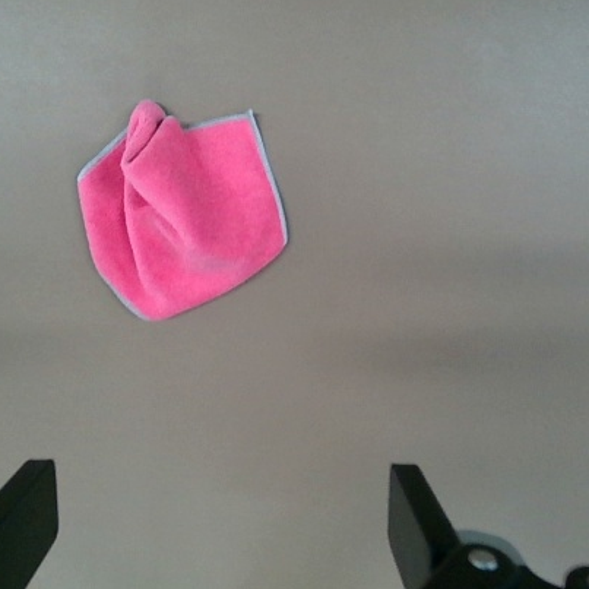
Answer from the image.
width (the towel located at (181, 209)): 0.18 metres
